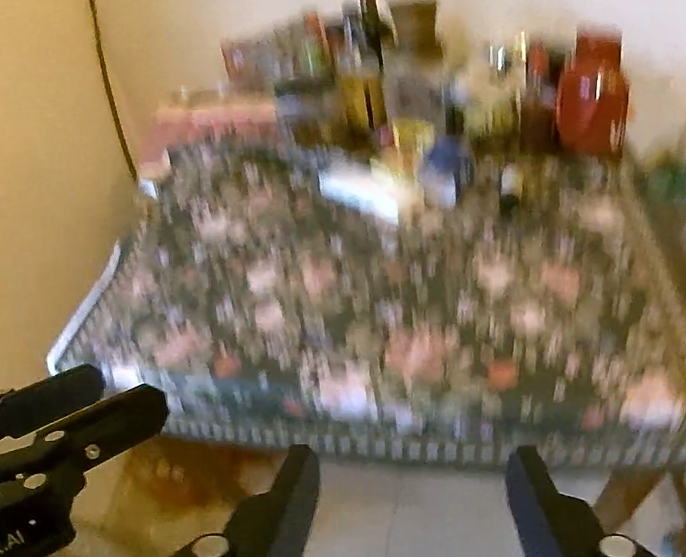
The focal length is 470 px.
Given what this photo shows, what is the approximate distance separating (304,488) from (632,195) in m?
0.591

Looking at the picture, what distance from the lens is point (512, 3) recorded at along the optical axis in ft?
2.485

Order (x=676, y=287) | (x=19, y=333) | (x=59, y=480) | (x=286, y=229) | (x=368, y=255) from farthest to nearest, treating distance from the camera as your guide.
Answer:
(x=19, y=333) → (x=286, y=229) → (x=368, y=255) → (x=676, y=287) → (x=59, y=480)

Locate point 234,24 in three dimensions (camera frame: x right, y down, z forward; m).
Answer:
(-0.261, -0.580, 0.926)

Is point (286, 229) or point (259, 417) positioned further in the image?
point (286, 229)

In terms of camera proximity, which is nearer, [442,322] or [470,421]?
[470,421]

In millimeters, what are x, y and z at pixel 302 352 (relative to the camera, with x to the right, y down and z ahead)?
(-38, 69, 433)

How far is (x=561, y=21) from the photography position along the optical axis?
74.7cm

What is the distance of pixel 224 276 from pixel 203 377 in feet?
0.501

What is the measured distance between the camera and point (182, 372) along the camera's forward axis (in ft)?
1.477

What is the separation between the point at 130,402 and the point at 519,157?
0.651 metres

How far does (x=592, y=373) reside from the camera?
13.34 inches

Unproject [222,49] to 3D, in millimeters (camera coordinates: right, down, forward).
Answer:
(-289, -535, 964)

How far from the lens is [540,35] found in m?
0.780

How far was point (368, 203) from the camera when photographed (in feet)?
1.968

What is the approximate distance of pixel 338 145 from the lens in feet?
2.371

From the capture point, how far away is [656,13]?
0.658m

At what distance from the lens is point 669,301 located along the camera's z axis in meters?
0.374

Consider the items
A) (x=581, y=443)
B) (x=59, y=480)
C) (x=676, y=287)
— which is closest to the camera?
(x=59, y=480)

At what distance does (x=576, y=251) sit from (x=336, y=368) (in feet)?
0.934

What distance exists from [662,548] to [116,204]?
5.249ft

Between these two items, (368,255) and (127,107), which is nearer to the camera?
(368,255)

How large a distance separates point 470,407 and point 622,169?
1.458 ft
